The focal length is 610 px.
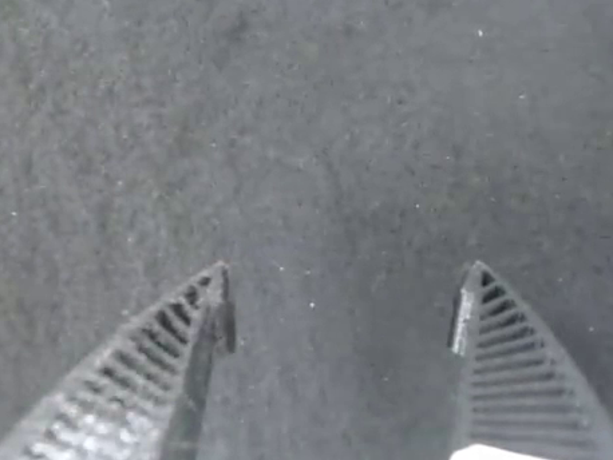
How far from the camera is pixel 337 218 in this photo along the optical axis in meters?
0.158

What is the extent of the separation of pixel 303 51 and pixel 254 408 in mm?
95

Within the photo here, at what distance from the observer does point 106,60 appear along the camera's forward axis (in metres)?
0.172

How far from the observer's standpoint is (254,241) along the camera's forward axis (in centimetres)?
16.0

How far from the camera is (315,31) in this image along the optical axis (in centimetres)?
16.5

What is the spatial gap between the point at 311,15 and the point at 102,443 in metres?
0.124

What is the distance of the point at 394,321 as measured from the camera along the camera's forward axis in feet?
0.503

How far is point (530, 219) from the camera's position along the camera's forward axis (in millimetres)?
152

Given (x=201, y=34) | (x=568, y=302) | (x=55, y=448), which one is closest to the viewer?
(x=55, y=448)

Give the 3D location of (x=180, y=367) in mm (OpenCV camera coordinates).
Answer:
(-21, 22, 99)

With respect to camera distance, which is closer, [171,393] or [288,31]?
[171,393]

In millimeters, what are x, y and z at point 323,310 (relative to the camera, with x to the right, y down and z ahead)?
(4, 21, 156)

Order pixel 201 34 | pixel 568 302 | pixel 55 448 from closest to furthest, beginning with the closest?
pixel 55 448 → pixel 568 302 → pixel 201 34

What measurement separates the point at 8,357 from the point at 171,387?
0.092m

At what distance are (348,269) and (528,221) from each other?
46mm

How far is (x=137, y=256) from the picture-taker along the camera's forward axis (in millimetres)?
164

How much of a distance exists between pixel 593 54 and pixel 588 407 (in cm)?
10.0

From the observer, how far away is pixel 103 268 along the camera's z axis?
0.539ft

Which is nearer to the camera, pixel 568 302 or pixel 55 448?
pixel 55 448

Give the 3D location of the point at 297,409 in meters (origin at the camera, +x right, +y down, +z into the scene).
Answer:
(-0.002, 0.045, 0.153)

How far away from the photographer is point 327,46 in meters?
0.164

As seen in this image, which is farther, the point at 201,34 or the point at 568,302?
the point at 201,34

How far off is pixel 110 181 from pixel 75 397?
0.088m
